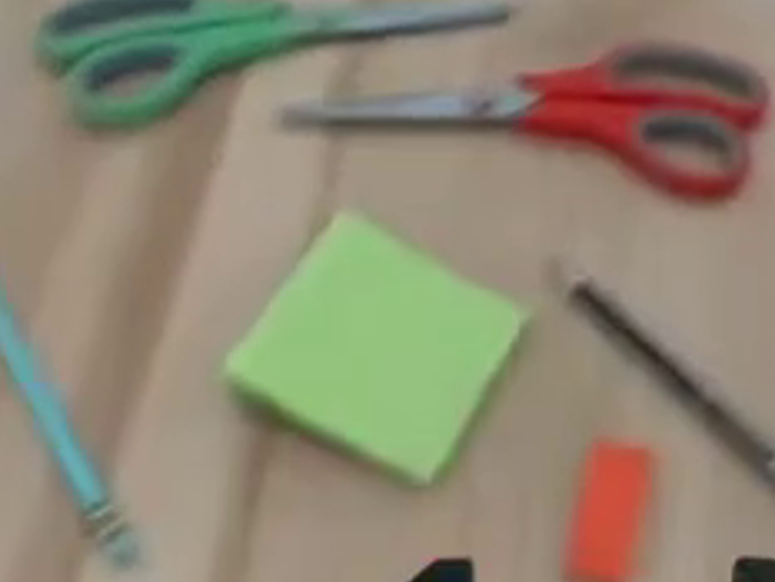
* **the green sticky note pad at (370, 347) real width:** 7.5 cm
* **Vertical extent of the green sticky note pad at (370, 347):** 1.9 cm
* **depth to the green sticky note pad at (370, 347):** 35.3 cm
